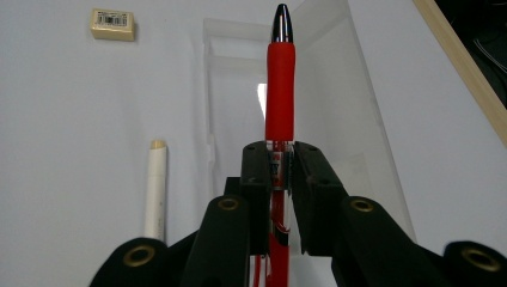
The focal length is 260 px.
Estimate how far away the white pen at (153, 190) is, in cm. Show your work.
True size ~ 1.3 cm
Edge pixels: (146, 190), (165, 190)
Size in the image = 165 - 146 = 19 px
Depth = focal length * true size / size in the image = 260 * 1.3 / 19 = 17.8 cm
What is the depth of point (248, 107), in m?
0.240
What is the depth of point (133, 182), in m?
0.193
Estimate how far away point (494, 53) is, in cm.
145.7
